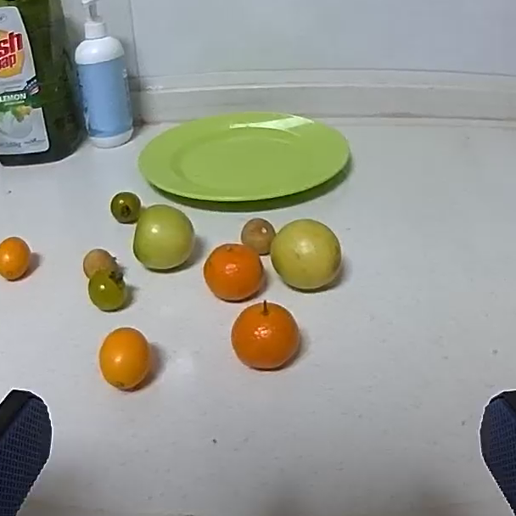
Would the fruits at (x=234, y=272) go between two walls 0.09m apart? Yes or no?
yes

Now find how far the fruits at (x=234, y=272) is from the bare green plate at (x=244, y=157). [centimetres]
about 23.9cm

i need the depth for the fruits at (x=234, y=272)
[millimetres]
about 356mm

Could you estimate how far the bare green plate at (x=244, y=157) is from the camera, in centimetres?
about 56.8cm

